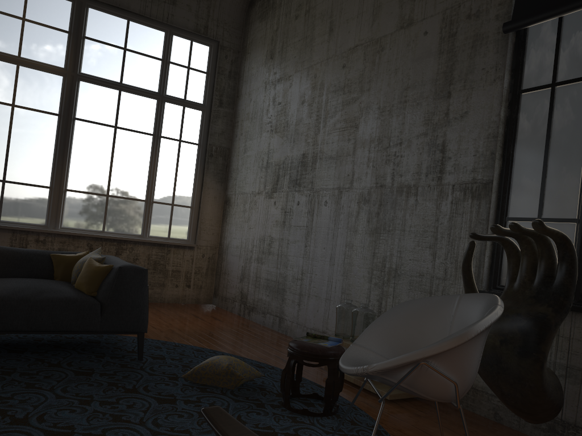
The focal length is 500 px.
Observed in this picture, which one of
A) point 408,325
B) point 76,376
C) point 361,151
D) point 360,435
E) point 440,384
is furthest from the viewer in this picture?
point 361,151

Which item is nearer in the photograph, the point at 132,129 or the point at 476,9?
the point at 476,9

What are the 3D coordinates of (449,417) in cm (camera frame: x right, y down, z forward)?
(120, 139, 382)

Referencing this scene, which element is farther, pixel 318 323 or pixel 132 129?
pixel 132 129

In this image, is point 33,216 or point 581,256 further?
point 33,216

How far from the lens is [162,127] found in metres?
7.93

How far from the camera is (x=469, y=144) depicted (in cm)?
433

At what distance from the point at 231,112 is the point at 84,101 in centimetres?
229

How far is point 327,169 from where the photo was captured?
6047mm

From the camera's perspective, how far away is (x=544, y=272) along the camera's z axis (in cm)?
317

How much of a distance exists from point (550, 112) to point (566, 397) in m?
2.08

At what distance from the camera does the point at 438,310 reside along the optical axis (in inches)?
118

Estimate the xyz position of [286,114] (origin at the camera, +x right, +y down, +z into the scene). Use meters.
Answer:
(-0.07, -1.67, 7.02)

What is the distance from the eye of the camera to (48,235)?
7065 millimetres

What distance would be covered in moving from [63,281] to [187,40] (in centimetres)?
498

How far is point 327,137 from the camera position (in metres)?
6.13

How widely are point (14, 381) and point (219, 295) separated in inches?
188

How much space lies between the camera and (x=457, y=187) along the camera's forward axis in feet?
14.4

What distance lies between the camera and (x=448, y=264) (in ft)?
14.4

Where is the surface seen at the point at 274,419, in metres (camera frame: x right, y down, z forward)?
(-0.11, 1.23, 3.35)

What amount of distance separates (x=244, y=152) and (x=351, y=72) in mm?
2674

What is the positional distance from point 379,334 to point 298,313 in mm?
3299

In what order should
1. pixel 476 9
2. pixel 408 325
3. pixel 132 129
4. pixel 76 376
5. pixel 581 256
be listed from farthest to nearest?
1. pixel 132 129
2. pixel 476 9
3. pixel 76 376
4. pixel 581 256
5. pixel 408 325
